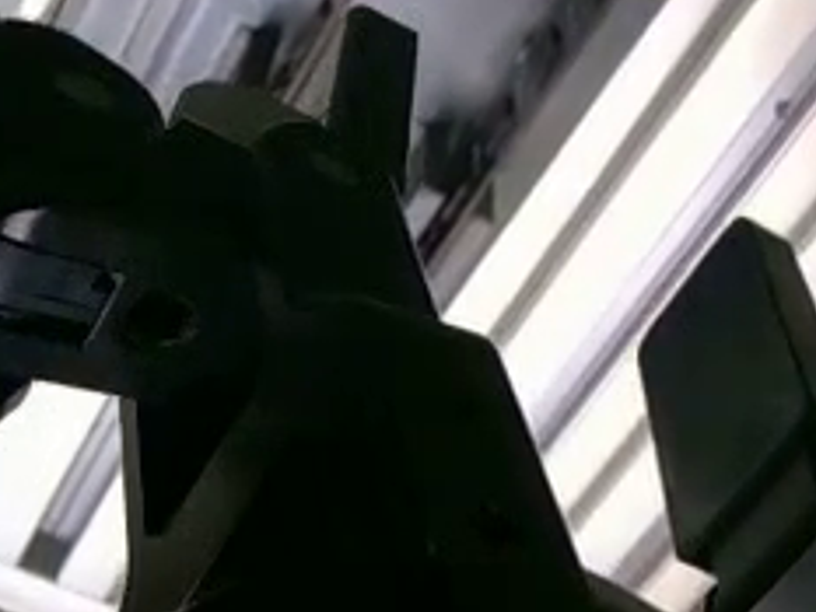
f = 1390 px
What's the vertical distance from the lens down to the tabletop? It's 23.3 centimeters up.
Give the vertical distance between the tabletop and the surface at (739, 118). It's 0.0 centimeters up.
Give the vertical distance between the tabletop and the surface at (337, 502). It's 16.7 centimeters up.
